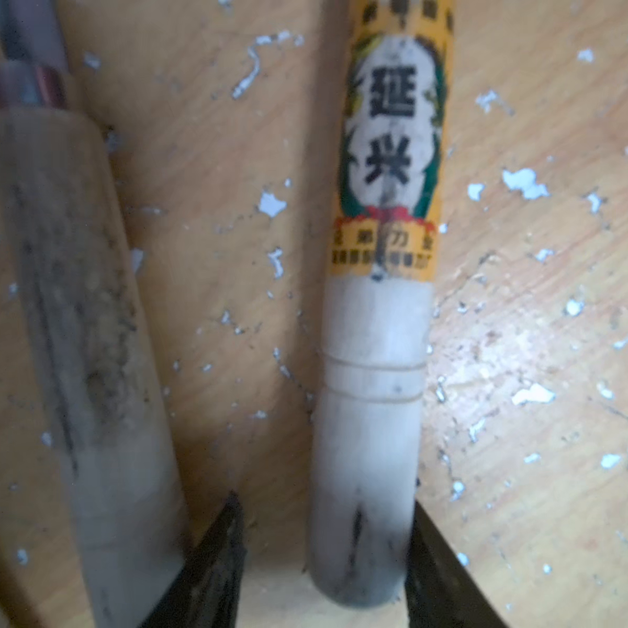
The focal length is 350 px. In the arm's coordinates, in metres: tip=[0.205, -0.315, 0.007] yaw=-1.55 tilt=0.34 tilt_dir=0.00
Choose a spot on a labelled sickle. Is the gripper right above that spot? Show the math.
Labelled sickle: at (379, 337)
Going straight down, the gripper lands at: (314, 514)
Offset right in the image ≈ 0.013 m
Offset up in the image ≈ 0.049 m
Image right, in the arm's axes = (cos(yaw), sin(yaw)) = (cos(-1.55), sin(-1.55)) = (0.021, -1.000)
Image up, in the arm's axes = (-sin(yaw), cos(yaw)) = (1.000, 0.021)
Move = offset right · image right + offset up · image up = 0.013 · (0.021, -1.000) + 0.049 · (1.000, 0.021) = (0.049, -0.012) m
Target = tip + move = (0.205, -0.315) + (0.049, -0.012) = (0.254, -0.327) m
Distance to move = √(0.049² + (-0.012)²) = 0.050 m
Lined up (within 0.02 m)? 0.050 ≥ 0.02, so no
